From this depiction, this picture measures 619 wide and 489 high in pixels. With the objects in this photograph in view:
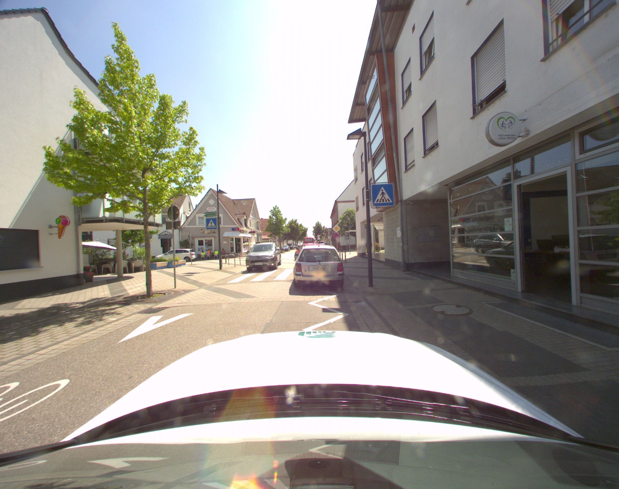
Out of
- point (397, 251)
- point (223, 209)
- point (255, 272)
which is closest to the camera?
point (397, 251)

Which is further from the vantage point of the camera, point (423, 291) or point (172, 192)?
point (172, 192)

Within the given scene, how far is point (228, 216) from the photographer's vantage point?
31.7 metres

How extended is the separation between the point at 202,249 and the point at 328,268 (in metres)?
28.1

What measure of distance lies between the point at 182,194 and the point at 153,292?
3.78 meters

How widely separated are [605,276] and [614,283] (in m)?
0.31

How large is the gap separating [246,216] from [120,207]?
27.1 meters

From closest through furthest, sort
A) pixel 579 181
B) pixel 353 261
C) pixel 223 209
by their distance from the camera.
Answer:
pixel 579 181
pixel 353 261
pixel 223 209

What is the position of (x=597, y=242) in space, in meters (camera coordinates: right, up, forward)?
(4.84, 0.01, 3.95)

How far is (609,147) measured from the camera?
3.47m

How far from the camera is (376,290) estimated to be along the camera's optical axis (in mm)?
7345

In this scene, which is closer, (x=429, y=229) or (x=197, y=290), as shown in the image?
(x=197, y=290)

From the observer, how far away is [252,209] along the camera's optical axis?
1533 inches

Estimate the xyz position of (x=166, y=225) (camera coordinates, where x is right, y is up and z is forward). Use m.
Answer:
(-5.80, 0.70, 9.14)

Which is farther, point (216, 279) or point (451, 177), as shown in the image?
point (216, 279)

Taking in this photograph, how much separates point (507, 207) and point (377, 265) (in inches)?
335

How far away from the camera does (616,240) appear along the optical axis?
140 inches

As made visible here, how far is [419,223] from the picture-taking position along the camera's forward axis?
1047 cm

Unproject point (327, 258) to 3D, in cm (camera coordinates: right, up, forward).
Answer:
(44, -49, 752)

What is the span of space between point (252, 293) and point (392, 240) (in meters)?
8.11

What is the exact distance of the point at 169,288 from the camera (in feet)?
30.1

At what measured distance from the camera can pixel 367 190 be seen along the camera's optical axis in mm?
7847

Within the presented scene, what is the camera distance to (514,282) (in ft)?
17.5
